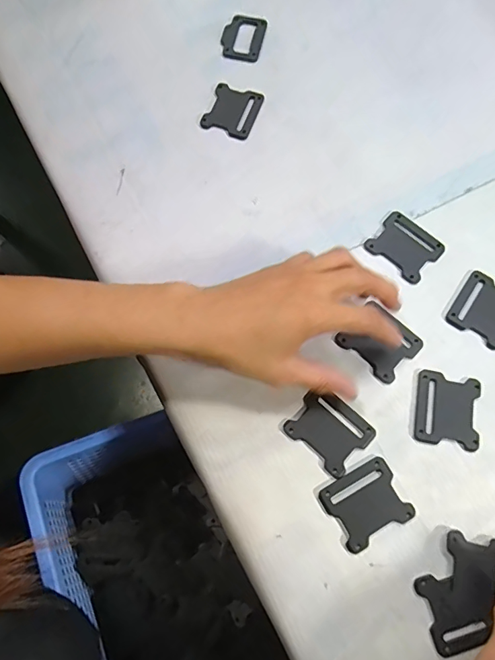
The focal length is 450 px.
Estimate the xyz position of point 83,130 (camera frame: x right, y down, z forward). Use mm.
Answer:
(-141, -173, 391)

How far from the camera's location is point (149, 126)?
1.295 feet

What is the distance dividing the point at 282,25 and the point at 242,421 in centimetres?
38.5

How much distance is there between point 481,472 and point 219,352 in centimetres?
19.7

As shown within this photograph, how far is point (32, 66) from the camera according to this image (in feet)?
1.365

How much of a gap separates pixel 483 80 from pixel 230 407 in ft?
1.243

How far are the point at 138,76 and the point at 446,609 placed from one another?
0.480 metres

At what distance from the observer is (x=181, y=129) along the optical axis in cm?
39.5

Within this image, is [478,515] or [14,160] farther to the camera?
[14,160]

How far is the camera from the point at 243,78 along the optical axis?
0.420 meters

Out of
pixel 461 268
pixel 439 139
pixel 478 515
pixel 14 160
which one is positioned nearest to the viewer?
pixel 478 515

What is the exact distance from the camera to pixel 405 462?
1.011ft

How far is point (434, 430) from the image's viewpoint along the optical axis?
1.032ft

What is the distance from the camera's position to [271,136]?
39.6 cm

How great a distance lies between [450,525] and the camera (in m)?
0.294

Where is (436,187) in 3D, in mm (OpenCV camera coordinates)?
(158, -120, 381)

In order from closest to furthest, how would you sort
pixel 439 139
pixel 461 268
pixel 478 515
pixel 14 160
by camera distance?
pixel 478 515 → pixel 461 268 → pixel 439 139 → pixel 14 160

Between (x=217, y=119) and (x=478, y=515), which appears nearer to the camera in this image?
(x=478, y=515)

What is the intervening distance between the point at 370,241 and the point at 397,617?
0.261 m

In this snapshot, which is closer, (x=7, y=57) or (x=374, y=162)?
(x=374, y=162)

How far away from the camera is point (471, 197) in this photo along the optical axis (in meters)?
0.379

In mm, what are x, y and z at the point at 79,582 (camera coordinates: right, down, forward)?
(-138, 206, 371)

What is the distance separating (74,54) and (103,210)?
0.177 metres
